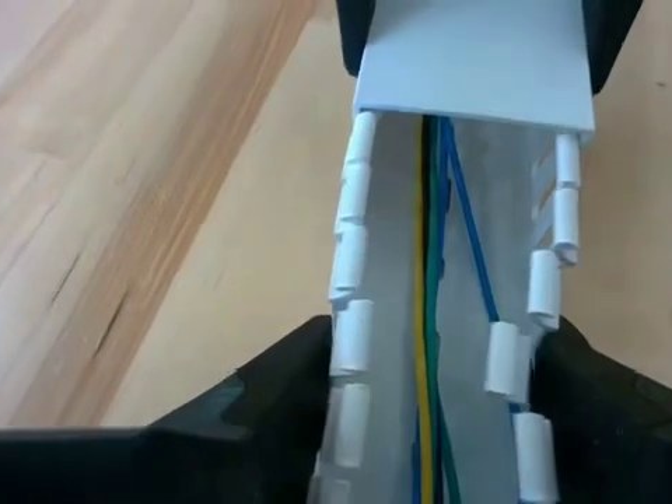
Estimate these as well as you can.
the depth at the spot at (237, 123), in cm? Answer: 16.6 cm from the camera.
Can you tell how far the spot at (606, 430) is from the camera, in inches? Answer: Its depth is about 2.3 in.
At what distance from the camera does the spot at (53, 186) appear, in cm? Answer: That's 15.9 cm.
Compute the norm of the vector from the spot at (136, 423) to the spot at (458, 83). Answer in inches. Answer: My estimate is 4.7 in.
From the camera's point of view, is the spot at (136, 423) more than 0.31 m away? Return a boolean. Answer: False
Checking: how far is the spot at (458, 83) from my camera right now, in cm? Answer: Its depth is about 10.1 cm.
